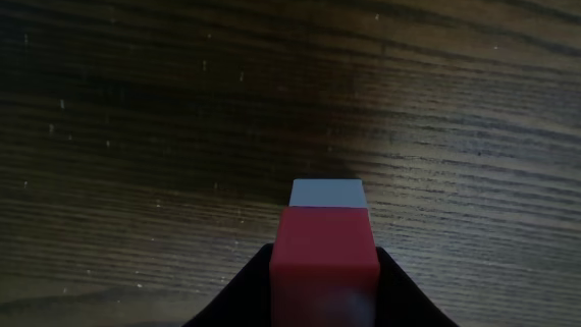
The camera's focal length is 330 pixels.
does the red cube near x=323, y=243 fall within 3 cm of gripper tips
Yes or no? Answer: yes
